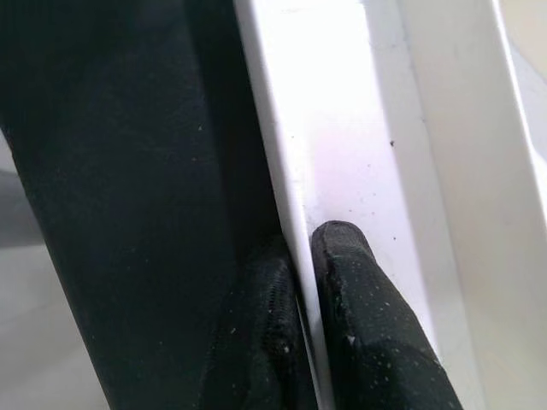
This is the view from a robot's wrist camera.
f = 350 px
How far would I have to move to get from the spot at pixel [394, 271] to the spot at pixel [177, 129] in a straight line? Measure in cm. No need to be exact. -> Looks like 9 centimetres.
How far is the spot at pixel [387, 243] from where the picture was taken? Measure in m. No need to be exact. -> Roughly 0.12 metres from the viewpoint.
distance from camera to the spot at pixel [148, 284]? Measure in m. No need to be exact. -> Approximately 0.11 metres.
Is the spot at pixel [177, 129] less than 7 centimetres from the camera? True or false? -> False
